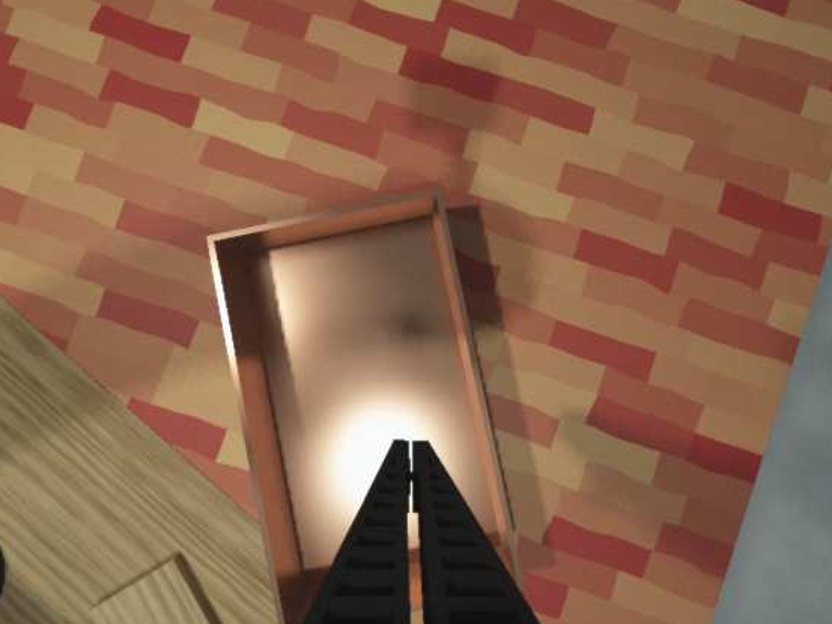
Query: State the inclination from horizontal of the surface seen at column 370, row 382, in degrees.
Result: 0°
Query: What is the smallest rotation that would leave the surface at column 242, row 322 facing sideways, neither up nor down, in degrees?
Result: 0°
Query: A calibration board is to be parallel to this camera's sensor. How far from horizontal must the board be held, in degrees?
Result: 2°
